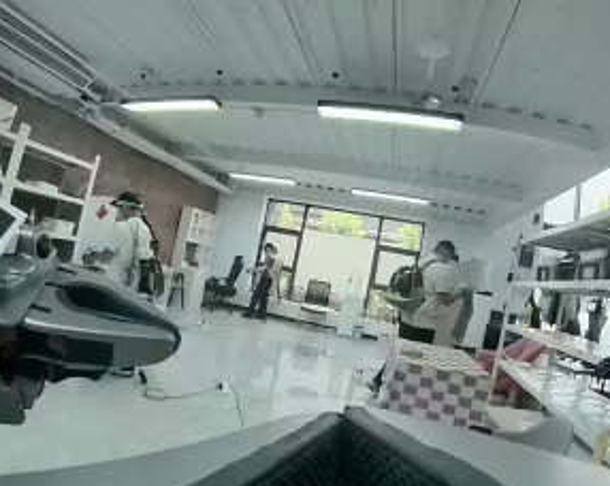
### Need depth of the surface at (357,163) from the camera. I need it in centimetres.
457 centimetres

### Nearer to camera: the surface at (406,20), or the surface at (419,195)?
the surface at (406,20)

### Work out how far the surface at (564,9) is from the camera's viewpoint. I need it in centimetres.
123 centimetres

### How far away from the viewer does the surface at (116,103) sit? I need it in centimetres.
342 centimetres

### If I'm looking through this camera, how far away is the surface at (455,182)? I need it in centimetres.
420 centimetres

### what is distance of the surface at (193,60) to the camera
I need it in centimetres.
281 centimetres

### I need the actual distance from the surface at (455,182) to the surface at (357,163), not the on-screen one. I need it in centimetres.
144 centimetres

